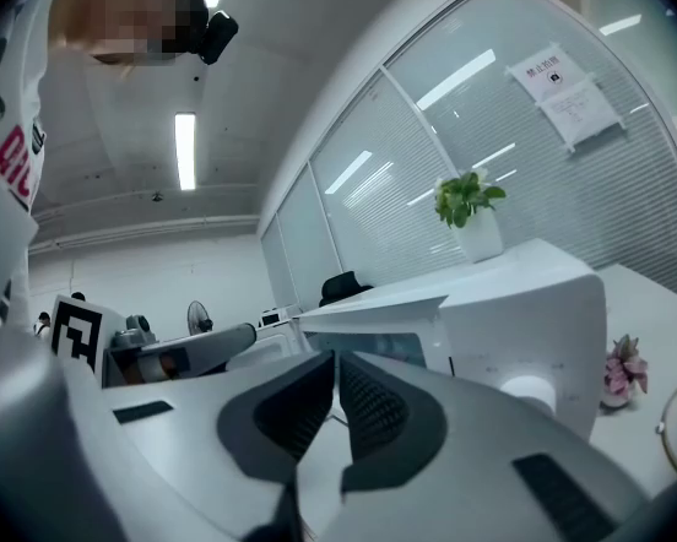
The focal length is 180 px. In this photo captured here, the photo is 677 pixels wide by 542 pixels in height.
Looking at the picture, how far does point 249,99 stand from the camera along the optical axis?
65.86 inches

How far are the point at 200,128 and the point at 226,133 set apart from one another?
37.9 cm

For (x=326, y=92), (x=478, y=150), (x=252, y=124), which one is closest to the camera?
(x=478, y=150)

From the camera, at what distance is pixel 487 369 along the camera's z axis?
0.089 meters

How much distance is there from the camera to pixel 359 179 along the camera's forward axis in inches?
47.90

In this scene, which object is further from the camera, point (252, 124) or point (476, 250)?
point (252, 124)

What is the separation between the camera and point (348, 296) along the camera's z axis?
1.317 metres

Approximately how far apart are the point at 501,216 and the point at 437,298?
0.836 meters

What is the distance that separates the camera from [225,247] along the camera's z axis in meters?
3.014

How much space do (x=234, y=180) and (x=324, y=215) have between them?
2.535 metres

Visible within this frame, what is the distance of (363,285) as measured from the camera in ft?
4.553

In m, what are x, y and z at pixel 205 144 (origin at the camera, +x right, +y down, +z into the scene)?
(-2.002, -1.859, 2.044)

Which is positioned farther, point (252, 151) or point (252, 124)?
point (252, 151)

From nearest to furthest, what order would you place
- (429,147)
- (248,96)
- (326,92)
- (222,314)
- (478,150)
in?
(478,150) → (429,147) → (326,92) → (248,96) → (222,314)

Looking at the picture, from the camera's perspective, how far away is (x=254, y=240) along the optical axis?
3.243 metres

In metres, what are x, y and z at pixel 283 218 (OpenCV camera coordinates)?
(-0.712, -0.673, 2.290)

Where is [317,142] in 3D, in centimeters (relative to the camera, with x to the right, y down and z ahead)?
(-20.1, -117.1, 146.5)

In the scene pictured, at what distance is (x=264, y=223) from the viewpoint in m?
2.863

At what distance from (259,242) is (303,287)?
5.560ft

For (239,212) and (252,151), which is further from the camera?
(239,212)

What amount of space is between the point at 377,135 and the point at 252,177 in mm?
2844

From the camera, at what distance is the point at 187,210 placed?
270.5cm

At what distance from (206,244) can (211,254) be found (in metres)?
0.214
